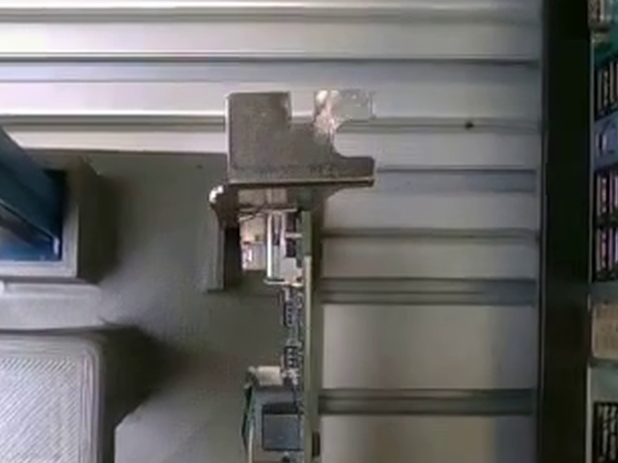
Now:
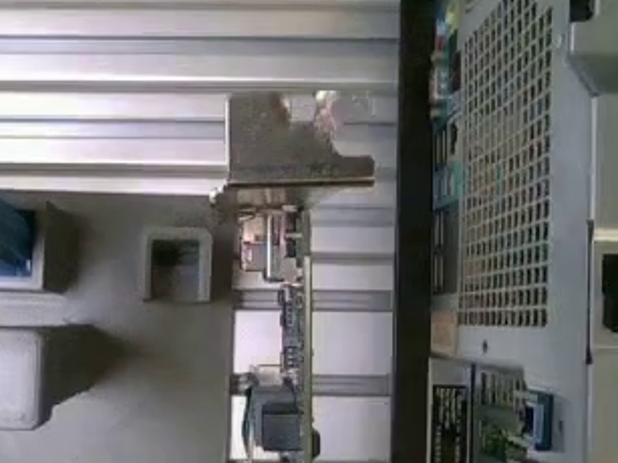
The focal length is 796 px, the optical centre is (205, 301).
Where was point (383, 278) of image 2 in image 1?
[520, 262]
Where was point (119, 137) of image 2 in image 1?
[170, 81]
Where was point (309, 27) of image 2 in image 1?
out of view
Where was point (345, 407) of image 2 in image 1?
[465, 430]
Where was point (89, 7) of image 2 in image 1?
out of view
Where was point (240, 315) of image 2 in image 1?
[330, 311]
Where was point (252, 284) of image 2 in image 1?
[346, 271]
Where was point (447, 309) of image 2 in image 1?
out of view
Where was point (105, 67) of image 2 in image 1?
out of view
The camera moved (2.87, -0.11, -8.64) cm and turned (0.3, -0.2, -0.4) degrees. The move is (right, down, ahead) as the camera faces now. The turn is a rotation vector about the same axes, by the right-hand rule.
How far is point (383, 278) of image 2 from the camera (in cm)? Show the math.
Same point in image 1: (520, 262)
Lens distortion: small
Corrected for the turn = (520, 262) rotated by (-0.3, 0.2, 0.4) degrees = (523, 268)
Shift in x = 523 - 383 = 140 px
Pixels from centre = 523 - 205 = 318 px
Depth = (focal length * move right - pixels from centre * move ahead) / shift = (796 * 2.87 - 318 * (-8.64)) / 140 = (2284.52 - (-2747.52)) / 140 = 5032.04 / 140 = 35.9 cm
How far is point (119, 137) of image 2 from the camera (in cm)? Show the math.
Same point in image 1: (170, 81)
Lens distortion: small
Corrected for the turn = (170, 81) rotated by (-0.3, 0.2, 0.4) degrees = (174, 85)
Shift in x = 174 - 119 = 55 px
Pixels from centre = 174 - 205 = -31 px
Depth = (focal length * move right - pixels from centre * move ahead) / shift = (796 * 2.87 - (-31) * (-8.64)) / 55 = (2284.52 - 267.84) / 55 = 2016.68 / 55 = 36.7 cm
